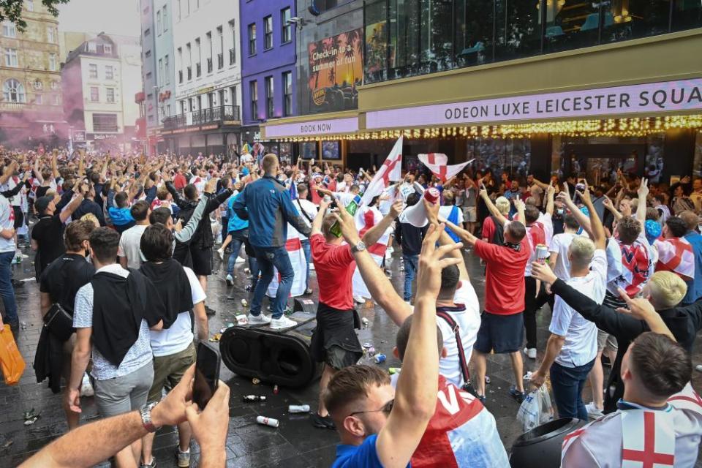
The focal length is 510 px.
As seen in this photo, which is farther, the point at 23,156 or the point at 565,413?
the point at 23,156

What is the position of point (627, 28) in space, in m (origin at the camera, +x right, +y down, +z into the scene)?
(5.91, -4.41, 10.91)

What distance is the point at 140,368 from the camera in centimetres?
367

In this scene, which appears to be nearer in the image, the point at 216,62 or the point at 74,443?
the point at 74,443

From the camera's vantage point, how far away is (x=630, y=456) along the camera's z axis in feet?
6.98

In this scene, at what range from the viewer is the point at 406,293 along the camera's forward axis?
28.3ft

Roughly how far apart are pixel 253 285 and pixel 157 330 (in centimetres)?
541

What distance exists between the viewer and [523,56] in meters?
13.1

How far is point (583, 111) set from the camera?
423 inches

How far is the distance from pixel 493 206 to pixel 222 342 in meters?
3.62

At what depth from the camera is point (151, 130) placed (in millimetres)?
46656

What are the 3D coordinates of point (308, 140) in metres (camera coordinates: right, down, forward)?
(-2.16, -4.71, 25.75)

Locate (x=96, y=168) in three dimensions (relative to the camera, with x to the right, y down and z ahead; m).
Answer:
(-7.55, -1.94, 15.09)

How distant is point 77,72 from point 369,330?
74.9 metres

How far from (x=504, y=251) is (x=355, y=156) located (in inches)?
738

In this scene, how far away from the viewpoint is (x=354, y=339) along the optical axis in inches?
190

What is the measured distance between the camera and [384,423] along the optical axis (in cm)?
181

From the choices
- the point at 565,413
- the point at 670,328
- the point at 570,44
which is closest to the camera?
the point at 670,328

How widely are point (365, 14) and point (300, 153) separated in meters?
10.2

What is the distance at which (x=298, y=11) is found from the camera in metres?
25.0

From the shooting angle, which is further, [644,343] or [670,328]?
[670,328]

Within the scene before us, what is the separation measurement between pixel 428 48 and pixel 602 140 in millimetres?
5772

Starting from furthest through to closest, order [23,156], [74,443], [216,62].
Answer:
[216,62] > [23,156] > [74,443]
